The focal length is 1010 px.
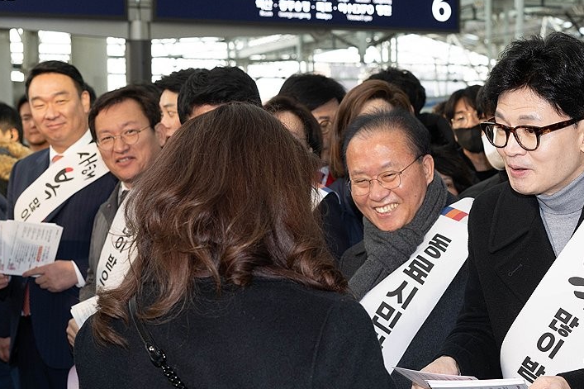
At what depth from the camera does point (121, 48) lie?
30615 millimetres

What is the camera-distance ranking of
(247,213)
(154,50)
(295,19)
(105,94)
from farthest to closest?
(154,50) > (295,19) > (105,94) > (247,213)

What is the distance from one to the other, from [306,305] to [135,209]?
0.35 metres

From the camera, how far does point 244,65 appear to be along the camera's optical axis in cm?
2978

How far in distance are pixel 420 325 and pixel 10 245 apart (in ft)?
5.74

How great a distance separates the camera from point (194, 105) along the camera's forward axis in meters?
3.43

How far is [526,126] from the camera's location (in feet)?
7.04

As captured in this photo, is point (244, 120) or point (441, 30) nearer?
point (244, 120)

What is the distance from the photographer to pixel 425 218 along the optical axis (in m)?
2.75

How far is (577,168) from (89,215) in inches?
88.6

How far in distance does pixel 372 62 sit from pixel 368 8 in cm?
1766

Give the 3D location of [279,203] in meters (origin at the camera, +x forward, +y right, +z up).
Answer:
(1.68, -0.02, -0.02)

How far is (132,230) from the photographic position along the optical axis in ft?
5.82

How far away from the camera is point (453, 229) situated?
269 centimetres

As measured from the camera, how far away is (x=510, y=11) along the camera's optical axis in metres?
25.5

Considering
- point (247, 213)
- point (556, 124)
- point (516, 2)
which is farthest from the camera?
point (516, 2)

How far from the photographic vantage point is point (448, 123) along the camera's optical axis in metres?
4.68

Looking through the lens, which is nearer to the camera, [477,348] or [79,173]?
[477,348]

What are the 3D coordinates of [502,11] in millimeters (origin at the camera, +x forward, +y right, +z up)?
(24337, 5058, 4398)

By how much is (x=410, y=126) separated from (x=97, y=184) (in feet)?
5.24

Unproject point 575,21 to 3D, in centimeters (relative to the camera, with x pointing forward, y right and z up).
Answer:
(2290, 642, 391)

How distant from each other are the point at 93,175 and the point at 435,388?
233cm
